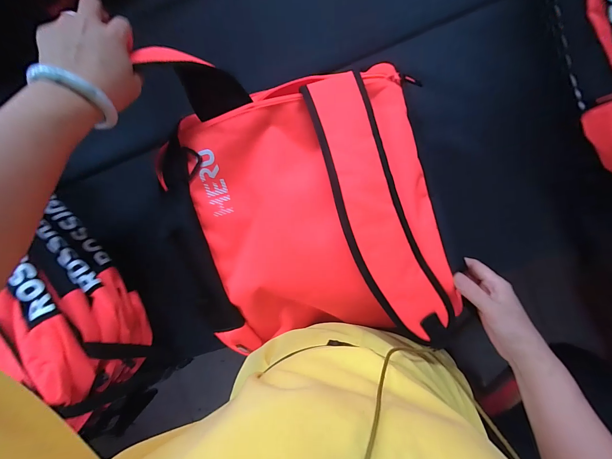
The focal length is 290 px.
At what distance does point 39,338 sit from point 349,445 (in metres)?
0.49

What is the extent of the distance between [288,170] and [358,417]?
0.998 feet

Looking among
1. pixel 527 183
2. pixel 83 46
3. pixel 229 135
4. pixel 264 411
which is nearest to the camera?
pixel 264 411

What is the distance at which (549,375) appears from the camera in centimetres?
31.2

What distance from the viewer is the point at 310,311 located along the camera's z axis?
0.46 m

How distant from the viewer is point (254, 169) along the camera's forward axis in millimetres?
415

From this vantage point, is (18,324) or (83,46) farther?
(18,324)

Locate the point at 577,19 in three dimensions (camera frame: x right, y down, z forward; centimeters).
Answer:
(36.4, -28.1, 38.4)

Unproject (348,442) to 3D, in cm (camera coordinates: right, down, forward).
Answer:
(2.6, 13.1, 17.7)

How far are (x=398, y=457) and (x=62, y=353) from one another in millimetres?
492

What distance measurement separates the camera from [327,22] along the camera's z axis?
0.53 meters

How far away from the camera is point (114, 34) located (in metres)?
0.30

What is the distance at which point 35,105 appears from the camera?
250mm

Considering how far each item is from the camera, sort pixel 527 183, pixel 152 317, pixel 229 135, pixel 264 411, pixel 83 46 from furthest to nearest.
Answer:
pixel 152 317
pixel 527 183
pixel 229 135
pixel 83 46
pixel 264 411

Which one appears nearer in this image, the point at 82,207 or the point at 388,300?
the point at 388,300

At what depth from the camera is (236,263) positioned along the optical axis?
1.481 feet

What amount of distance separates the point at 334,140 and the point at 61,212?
0.53 meters

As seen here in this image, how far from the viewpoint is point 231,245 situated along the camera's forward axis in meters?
0.45

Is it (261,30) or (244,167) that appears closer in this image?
(244,167)

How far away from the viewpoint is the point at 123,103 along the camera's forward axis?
12.57 inches

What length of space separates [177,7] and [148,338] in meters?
0.61

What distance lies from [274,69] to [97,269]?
0.50 metres

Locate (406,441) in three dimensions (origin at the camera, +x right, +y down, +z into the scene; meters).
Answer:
(0.063, 0.134, 0.181)
